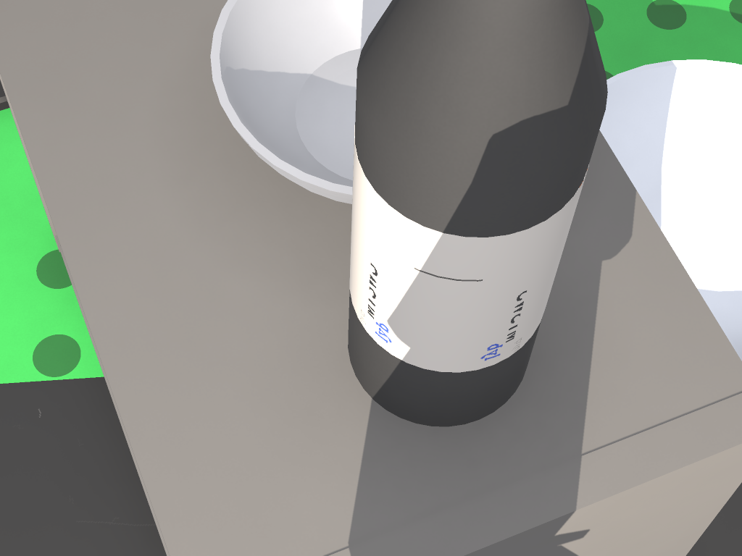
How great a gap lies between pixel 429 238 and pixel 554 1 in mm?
74

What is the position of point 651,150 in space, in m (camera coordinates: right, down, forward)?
(0.148, -0.068, 0.691)

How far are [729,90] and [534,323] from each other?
1.166ft

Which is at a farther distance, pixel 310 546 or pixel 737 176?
pixel 737 176

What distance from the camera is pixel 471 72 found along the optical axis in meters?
0.279

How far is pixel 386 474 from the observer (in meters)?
0.408

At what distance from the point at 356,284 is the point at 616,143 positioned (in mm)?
343

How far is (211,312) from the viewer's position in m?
0.435

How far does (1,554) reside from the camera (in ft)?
1.912

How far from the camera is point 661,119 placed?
2.267 feet

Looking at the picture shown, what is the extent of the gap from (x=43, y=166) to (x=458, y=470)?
18.2 centimetres

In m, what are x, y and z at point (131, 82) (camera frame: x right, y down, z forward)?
(-0.088, -0.072, 0.482)

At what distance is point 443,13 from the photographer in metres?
0.274

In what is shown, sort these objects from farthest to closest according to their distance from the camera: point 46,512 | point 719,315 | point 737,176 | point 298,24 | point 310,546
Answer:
point 737,176
point 719,315
point 46,512
point 298,24
point 310,546

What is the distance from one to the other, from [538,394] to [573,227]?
0.216 ft

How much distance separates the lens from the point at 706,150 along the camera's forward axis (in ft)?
2.276

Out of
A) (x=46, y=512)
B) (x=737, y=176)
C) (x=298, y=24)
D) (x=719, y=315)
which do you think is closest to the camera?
(x=298, y=24)

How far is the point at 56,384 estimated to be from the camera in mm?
625

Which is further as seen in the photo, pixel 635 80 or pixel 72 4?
pixel 635 80

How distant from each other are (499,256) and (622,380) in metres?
0.119

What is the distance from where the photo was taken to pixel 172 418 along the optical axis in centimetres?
41.6

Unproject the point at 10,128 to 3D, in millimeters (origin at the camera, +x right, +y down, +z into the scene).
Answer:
(-192, -80, 698)
